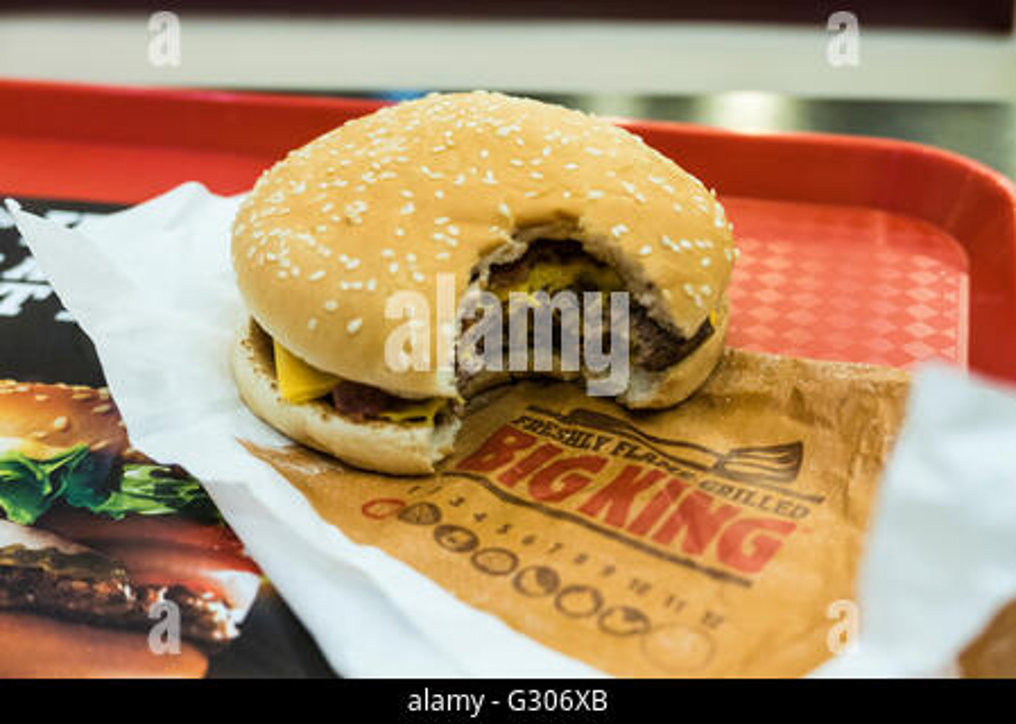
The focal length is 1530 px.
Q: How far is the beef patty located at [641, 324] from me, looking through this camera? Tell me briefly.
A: Estimated at 34.4 centimeters.
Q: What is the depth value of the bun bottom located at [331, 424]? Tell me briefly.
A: Approximately 32.6 centimeters.
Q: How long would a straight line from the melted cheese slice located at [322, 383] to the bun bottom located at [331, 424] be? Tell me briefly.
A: About 1.0 centimeters.
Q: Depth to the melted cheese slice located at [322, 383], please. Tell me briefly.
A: Somewhere near 33.1 centimeters.
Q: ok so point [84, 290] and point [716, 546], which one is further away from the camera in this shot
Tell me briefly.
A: I'd go with point [84, 290].
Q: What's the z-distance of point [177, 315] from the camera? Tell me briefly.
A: 37.0 centimeters, roughly.
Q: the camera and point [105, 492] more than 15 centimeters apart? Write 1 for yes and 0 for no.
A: 1
